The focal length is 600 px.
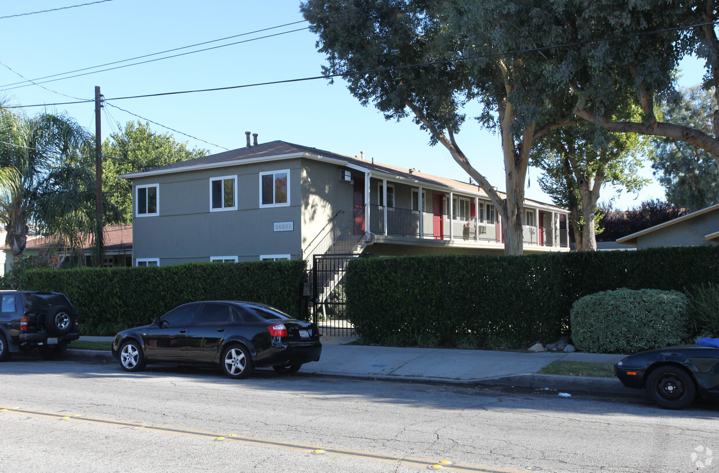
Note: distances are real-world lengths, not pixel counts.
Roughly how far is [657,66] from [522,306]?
6305mm

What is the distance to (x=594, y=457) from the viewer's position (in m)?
5.70

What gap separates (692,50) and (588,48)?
7.76 feet

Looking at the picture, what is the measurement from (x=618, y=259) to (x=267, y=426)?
9.62 m

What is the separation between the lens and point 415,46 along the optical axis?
21641 mm

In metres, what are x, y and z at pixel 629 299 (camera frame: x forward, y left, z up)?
(12.15, -5.46, -1.27)

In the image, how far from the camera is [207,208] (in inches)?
928

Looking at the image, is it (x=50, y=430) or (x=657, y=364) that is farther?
(x=657, y=364)

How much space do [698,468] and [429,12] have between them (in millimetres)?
18318

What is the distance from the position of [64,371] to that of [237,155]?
13547 millimetres

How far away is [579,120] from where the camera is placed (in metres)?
18.9

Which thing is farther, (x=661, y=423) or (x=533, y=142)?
(x=533, y=142)

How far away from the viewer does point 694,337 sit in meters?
12.1

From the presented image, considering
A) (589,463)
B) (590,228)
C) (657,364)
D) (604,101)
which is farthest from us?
(590,228)

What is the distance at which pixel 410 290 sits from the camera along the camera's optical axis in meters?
14.5

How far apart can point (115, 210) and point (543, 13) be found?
18860 millimetres

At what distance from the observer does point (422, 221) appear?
25.8m

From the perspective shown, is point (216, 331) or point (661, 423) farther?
point (216, 331)

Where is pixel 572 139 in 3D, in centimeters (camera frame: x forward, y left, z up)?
(2917, -1031, 468)

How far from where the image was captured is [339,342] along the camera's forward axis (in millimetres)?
15414

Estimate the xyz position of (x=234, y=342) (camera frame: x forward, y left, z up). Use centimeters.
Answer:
(1103, 229, -194)

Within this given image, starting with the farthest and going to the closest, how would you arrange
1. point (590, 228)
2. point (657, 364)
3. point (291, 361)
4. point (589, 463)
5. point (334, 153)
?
point (590, 228) > point (334, 153) > point (291, 361) > point (657, 364) > point (589, 463)

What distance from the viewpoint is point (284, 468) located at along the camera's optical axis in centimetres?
540
